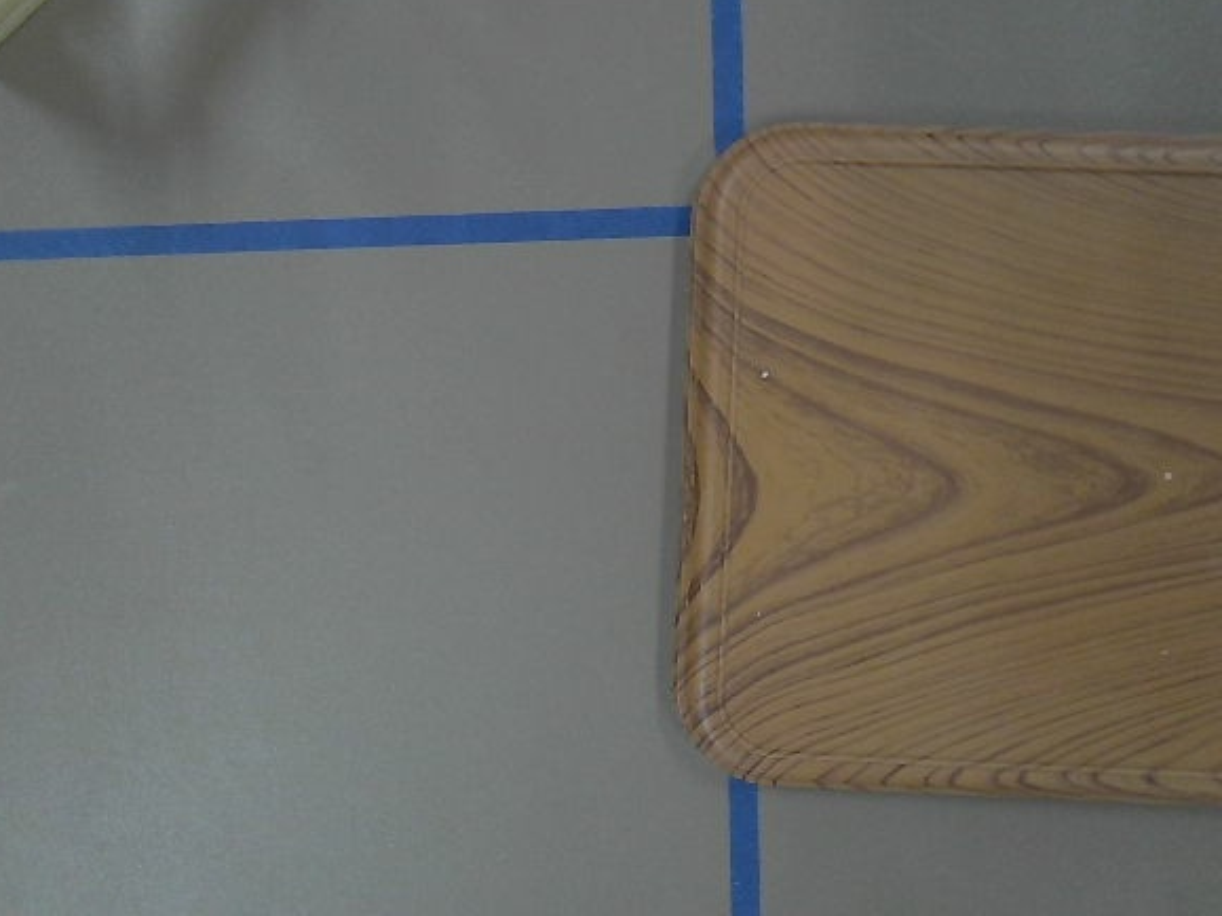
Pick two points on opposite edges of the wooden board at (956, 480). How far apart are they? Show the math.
Real size ≈ 21.1 cm
Edges: (946, 790), (969, 134)
Size in the image = √((969 - 946)² + (790 - 134)²) = 656 px
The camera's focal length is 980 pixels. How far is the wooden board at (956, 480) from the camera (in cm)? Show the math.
Depth = focal length × real size / size in the image = 980 × 21.1 / 656 = 31.5 cm
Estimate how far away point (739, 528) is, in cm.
31.6
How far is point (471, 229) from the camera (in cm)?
32.9
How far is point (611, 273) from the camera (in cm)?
32.7
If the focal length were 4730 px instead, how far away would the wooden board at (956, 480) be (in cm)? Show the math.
Depth = focal length × real size / size in the image = 4730 × 21.1 / 656 = 152.1 cm
